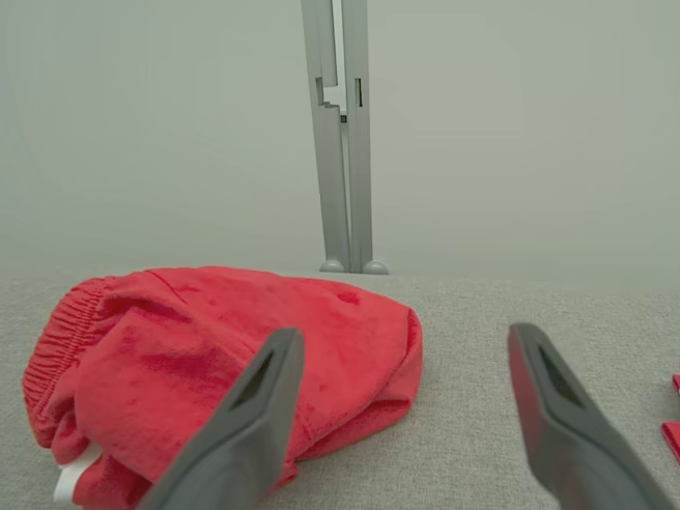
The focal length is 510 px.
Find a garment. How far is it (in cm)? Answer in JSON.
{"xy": [153, 336], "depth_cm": 21.2}
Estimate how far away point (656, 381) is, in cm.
33.1
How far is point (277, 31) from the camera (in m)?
0.650
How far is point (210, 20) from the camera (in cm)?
65.4
